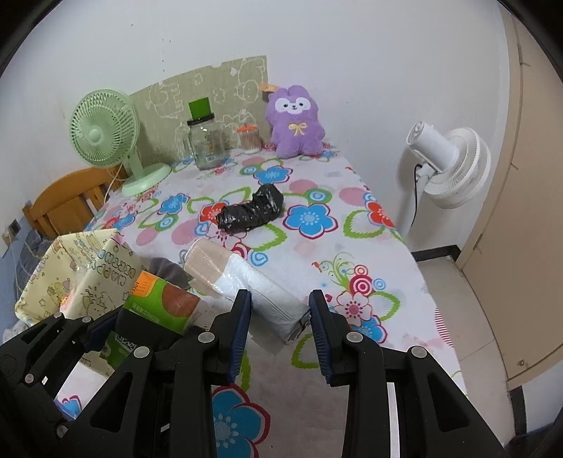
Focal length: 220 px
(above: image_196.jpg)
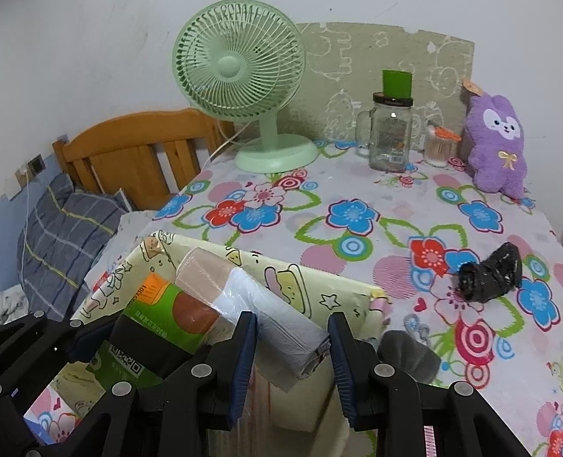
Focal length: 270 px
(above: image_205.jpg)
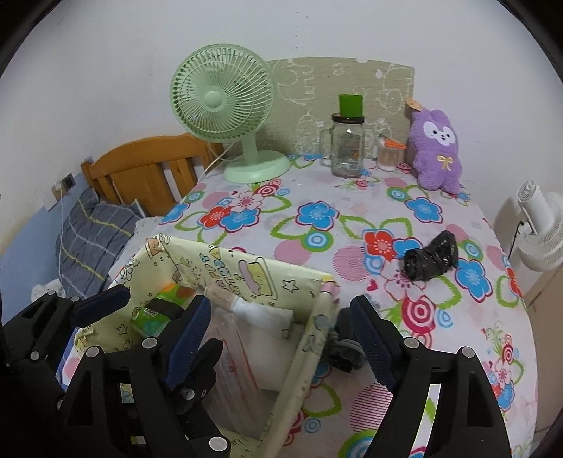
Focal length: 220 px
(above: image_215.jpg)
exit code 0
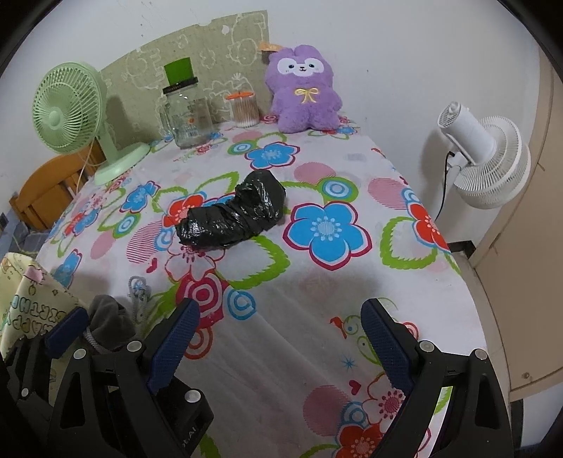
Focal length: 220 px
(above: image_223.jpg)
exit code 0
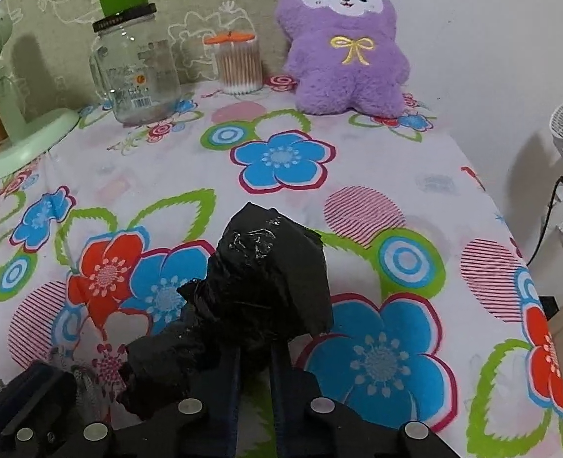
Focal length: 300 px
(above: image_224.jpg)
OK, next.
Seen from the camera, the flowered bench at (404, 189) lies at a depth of 208 millimeters.
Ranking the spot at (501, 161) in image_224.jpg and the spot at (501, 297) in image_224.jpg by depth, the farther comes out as the spot at (501, 161) in image_224.jpg.
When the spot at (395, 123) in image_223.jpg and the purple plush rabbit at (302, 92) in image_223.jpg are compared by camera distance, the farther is the spot at (395, 123) in image_223.jpg.
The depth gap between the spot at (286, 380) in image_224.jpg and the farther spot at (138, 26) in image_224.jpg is 150 millimeters.
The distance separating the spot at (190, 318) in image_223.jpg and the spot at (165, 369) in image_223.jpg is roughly 33 millimeters.
